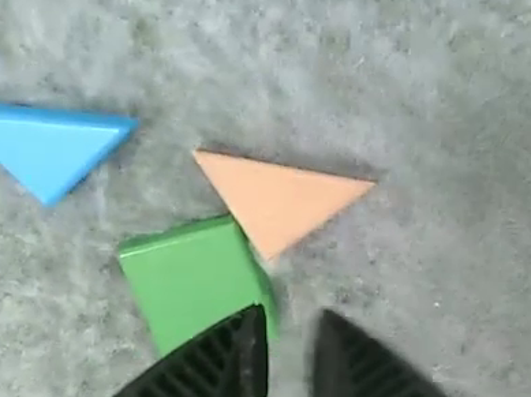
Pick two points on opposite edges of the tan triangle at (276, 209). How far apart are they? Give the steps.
Actual size: about 2.7 cm
Edges: (267, 260), (284, 165)
Size in pixels = sqrt((284 - 267)^2 + (260 - 165)^2) = 97 px
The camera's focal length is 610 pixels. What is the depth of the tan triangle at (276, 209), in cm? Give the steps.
Depth = focal length * actual size / size in pixels = 610 * 2.7 / 97 = 17.0 cm
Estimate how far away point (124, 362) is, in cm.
18.8
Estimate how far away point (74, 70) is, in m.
0.153
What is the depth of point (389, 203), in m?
0.167
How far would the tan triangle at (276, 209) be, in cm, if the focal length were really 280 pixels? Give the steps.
Depth = focal length * actual size / size in pixels = 280 * 2.7 / 97 = 7.8 cm
